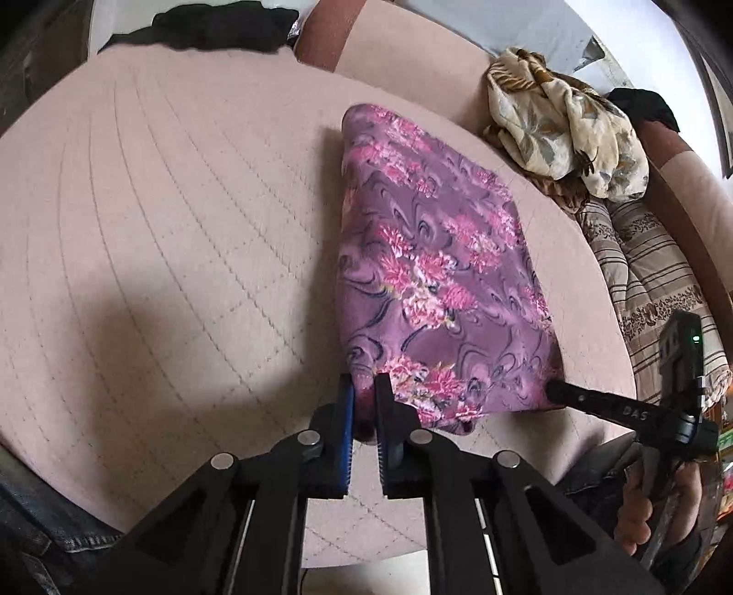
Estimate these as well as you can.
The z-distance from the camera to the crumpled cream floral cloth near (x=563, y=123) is 40.8 cm.
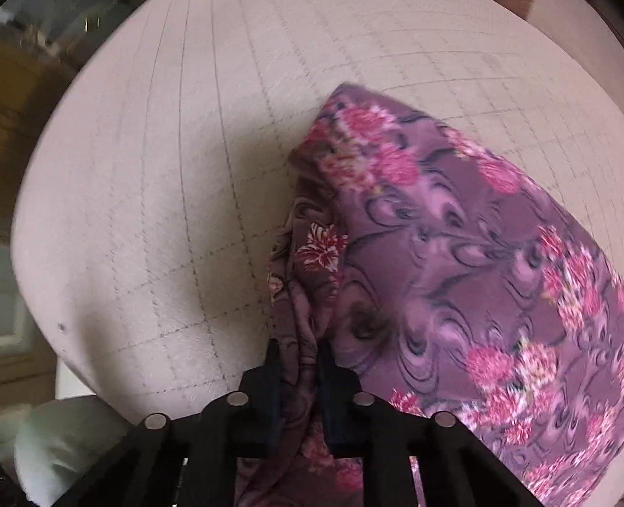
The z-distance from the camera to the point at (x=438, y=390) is 12.1 cm.
